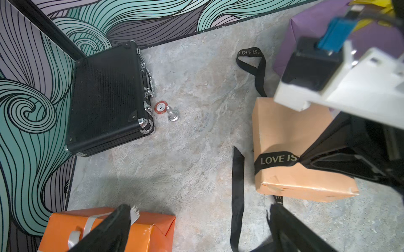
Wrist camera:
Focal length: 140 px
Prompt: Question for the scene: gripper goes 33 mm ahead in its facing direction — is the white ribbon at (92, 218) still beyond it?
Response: Yes

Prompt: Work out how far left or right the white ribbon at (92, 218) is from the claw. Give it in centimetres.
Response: 16.3 cm left

